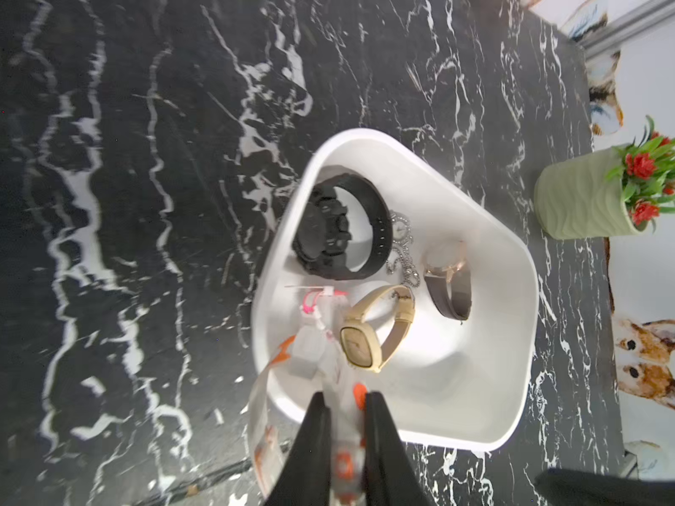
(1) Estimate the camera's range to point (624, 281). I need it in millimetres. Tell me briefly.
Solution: The z-distance from the camera to point (624, 281) is 503 millimetres.
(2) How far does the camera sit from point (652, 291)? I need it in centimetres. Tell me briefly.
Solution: Looking through the camera, point (652, 291) is about 47 centimetres away.
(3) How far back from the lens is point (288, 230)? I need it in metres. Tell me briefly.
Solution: Point (288, 230) lies at roughly 0.14 metres from the camera.
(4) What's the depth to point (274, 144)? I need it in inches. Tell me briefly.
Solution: The camera is separated from point (274, 144) by 8 inches.
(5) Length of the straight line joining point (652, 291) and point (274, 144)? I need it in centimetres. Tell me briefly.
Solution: The Euclidean distance from point (652, 291) to point (274, 144) measures 67 centimetres.
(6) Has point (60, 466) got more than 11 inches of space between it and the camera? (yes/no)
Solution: no
